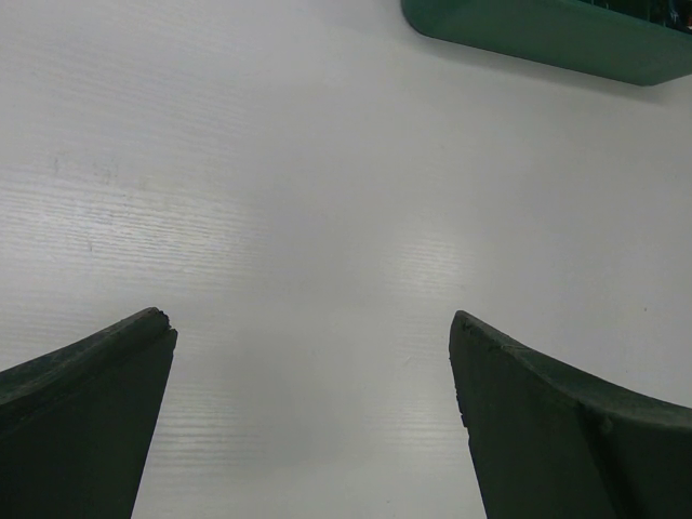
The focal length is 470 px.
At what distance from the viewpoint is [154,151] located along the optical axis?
0.27 meters

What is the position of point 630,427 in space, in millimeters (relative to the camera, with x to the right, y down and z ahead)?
(37, 22, 62)

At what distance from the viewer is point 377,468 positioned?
0.32m

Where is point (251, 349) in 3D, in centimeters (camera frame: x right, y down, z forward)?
(-5.9, 5.6, 28.8)

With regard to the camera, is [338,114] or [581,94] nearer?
[338,114]

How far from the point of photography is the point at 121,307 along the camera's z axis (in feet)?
0.85

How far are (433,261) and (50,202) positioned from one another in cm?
24.9

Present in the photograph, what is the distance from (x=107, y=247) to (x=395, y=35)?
0.25 m

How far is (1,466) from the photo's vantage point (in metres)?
0.07

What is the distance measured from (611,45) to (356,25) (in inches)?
7.76

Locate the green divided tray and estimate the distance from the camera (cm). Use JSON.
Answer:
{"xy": [595, 38], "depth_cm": 35.3}

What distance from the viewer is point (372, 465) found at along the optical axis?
1.045ft

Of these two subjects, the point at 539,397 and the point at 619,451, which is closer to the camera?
the point at 619,451

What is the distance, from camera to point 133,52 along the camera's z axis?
0.27 meters

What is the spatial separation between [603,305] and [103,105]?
41.9 cm

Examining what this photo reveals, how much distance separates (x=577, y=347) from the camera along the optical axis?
1.331 ft

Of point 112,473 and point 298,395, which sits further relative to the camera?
point 298,395

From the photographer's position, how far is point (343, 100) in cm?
32.4
